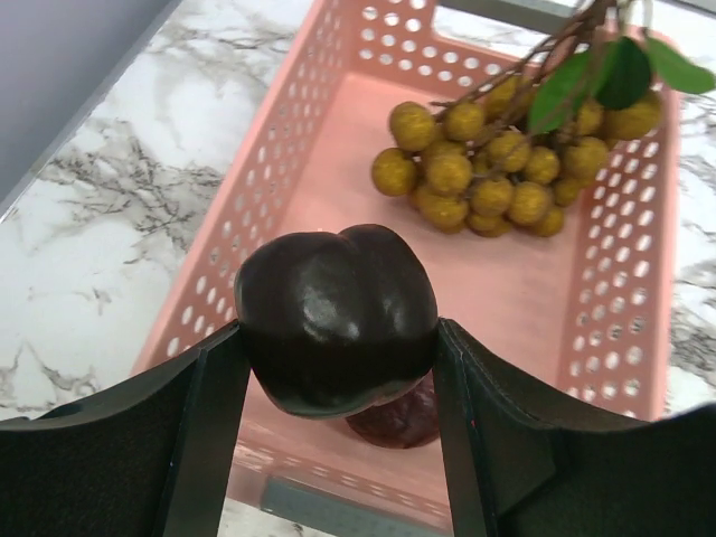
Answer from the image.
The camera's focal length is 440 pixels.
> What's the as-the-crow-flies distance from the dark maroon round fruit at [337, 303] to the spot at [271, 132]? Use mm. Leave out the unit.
148
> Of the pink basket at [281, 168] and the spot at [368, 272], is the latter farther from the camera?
no
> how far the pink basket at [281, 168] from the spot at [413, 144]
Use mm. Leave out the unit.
87
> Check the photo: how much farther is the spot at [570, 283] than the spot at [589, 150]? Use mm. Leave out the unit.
58
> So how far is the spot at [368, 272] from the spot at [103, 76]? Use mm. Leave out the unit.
327
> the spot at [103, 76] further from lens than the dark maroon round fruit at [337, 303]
yes
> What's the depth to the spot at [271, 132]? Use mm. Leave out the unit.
232
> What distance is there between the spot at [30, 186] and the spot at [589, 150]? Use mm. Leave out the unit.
343
